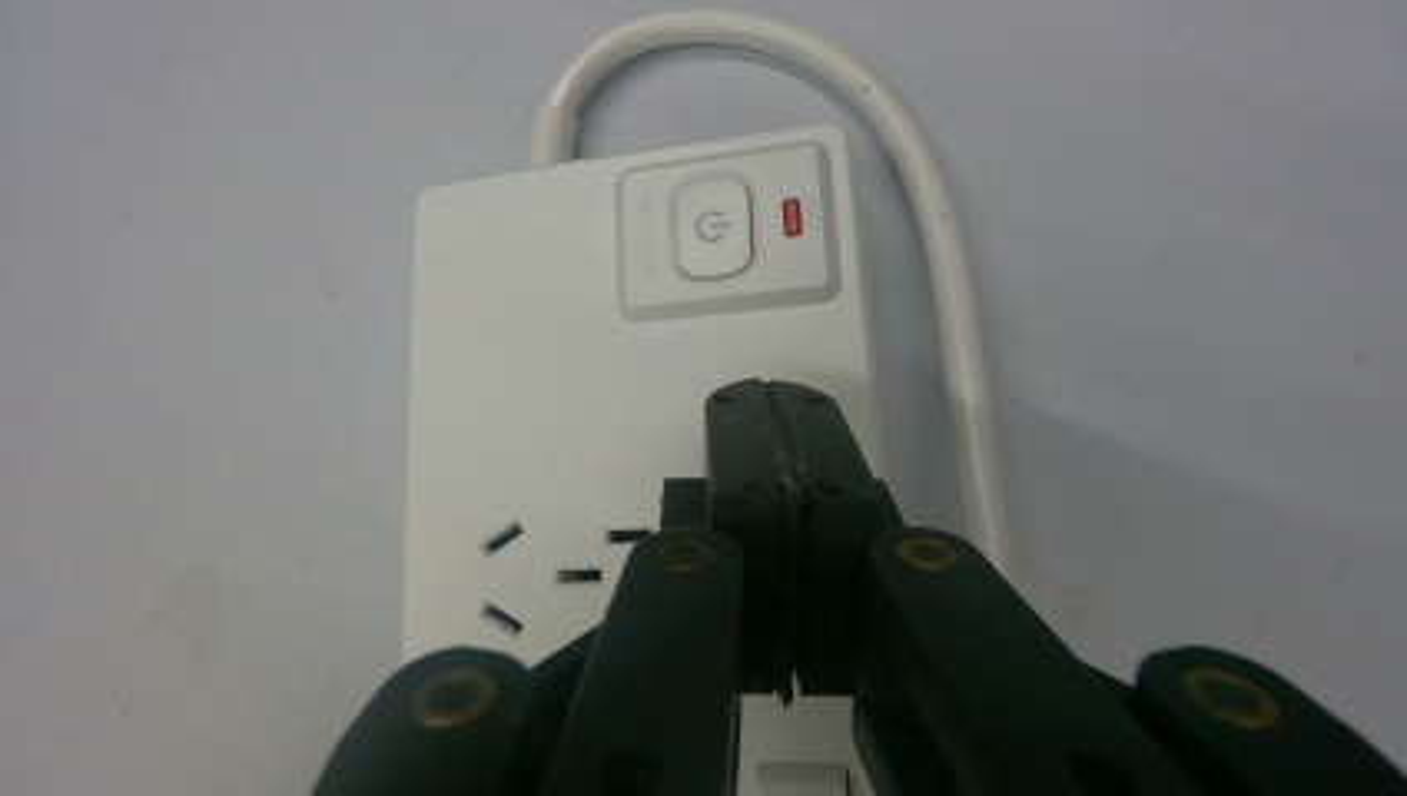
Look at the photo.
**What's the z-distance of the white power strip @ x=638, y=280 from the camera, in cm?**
Estimated at 12.5cm.

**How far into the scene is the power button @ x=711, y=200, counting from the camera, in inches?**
Its depth is about 4.9in.

